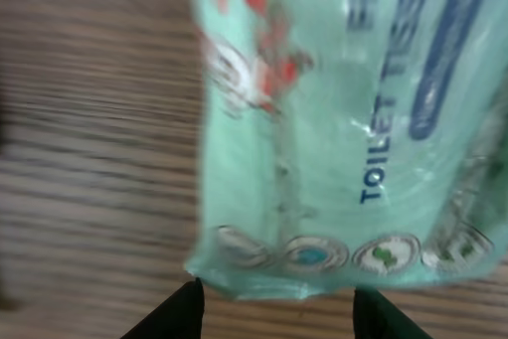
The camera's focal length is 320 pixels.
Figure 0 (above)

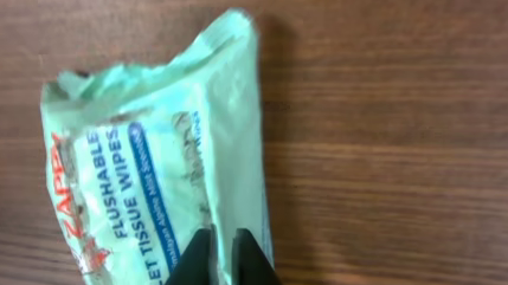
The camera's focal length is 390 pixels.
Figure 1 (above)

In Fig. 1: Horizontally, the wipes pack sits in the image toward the left.
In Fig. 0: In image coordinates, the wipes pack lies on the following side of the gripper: right.
